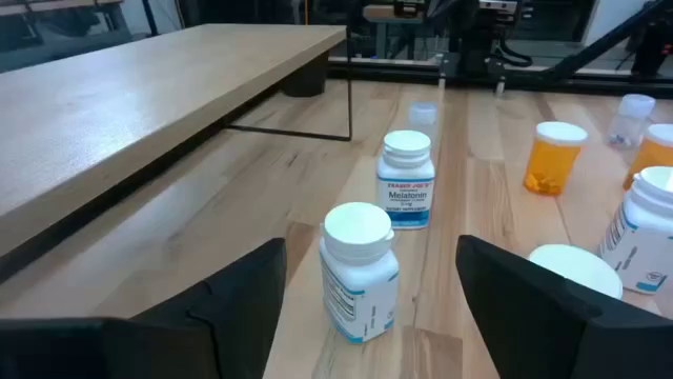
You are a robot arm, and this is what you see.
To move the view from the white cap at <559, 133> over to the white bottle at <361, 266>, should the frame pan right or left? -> Left
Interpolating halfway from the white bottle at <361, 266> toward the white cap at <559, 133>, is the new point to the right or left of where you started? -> Right
